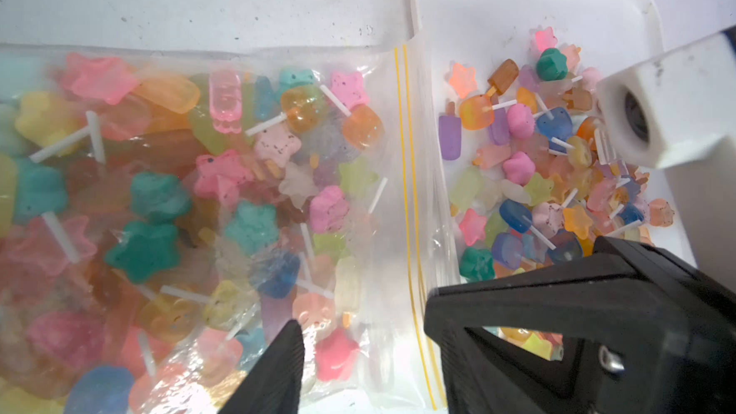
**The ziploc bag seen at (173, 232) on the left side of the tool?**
yes

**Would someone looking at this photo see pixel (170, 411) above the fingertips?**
no

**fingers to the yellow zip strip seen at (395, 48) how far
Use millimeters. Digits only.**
153

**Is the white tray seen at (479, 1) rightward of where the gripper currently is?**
yes

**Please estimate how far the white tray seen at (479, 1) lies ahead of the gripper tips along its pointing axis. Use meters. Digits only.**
0.17

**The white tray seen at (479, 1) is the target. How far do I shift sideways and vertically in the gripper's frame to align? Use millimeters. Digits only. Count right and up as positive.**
[73, 103]

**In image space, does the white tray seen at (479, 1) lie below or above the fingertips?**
above

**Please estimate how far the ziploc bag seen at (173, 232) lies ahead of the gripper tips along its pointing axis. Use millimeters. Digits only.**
31

